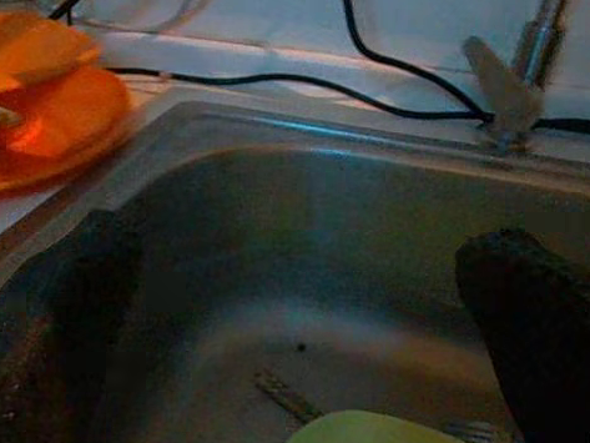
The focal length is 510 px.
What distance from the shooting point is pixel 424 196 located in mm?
361

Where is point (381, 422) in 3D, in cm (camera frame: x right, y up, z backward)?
(5.8, -13.7, -34.3)

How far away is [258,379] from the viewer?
0.386 m

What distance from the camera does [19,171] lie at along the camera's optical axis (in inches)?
10.89

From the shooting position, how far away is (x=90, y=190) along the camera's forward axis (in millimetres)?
278

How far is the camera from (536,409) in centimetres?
8.1

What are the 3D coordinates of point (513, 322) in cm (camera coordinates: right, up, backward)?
(3.6, -1.7, -8.5)

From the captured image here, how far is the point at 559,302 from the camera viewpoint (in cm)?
7.5

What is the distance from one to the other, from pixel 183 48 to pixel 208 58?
26mm

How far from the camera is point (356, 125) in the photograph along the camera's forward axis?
39.6 centimetres

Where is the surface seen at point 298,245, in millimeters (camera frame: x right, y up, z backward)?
(2, -19, -392)

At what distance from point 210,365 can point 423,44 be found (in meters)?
0.305

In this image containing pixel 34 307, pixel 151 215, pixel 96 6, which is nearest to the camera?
pixel 34 307

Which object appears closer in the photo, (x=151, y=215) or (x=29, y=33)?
(x=151, y=215)

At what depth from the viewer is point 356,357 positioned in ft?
1.337

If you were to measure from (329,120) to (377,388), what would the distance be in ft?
0.705

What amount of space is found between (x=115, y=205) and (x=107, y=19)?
0.262 meters

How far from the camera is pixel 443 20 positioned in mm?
387

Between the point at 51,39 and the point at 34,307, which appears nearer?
the point at 34,307

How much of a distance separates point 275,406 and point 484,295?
31.1 cm

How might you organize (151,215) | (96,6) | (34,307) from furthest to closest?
(96,6)
(151,215)
(34,307)

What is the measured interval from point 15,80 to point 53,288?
9.11 inches
